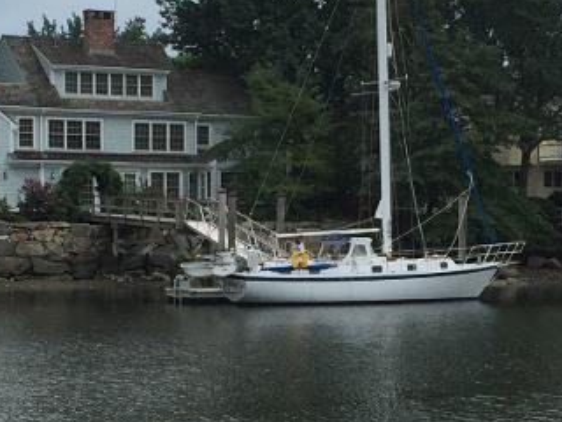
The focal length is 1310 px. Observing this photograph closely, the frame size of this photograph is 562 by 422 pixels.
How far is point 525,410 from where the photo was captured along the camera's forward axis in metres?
24.6

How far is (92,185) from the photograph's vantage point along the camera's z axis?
58642 millimetres

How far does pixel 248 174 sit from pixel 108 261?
768 cm

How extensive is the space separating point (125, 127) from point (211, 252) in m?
15.8

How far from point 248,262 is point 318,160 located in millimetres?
14024

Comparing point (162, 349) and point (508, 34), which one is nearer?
point (162, 349)

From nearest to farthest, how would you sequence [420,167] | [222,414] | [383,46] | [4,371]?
[222,414] → [4,371] → [383,46] → [420,167]

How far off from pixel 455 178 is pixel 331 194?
25.2ft

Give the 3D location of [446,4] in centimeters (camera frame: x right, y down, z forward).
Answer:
(769, -957, 6072)

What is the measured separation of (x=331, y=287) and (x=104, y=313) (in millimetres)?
7666

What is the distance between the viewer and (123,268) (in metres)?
56.1

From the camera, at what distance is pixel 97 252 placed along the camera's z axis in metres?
56.0

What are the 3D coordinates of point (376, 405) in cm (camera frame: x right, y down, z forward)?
(187, 379, 2547)

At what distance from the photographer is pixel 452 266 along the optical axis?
151 feet

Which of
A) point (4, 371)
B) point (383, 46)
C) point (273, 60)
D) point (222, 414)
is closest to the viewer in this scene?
point (222, 414)

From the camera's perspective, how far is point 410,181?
166ft

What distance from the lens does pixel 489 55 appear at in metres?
56.7

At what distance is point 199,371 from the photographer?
30092mm

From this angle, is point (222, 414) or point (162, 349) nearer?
point (222, 414)

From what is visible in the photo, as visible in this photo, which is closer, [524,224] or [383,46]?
[383,46]

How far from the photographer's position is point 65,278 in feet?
181

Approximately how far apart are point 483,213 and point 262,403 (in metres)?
28.3

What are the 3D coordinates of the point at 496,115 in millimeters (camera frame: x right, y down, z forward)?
(9457, -4218, 57336)
